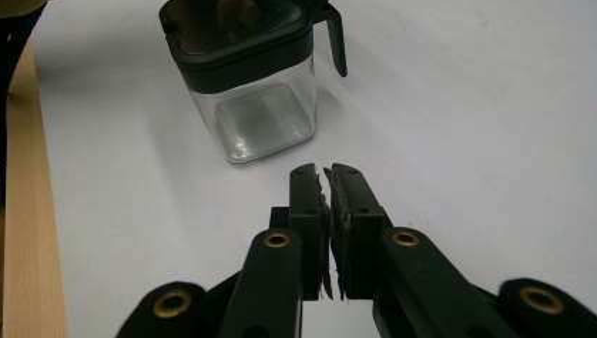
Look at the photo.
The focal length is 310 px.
Please give distance of the surface at (x=53, y=149) from the black lid at (x=238, y=40). Round it. -> 8 inches
distance from the surface at (x=584, y=79) to the jar at (x=255, y=104)? Round it. -> 10 inches
depth of the black lid at (x=238, y=40)
Round it. -> 6 inches
Pick the farther one: the surface at (x=53, y=149) or the jar at (x=255, y=104). -> the surface at (x=53, y=149)
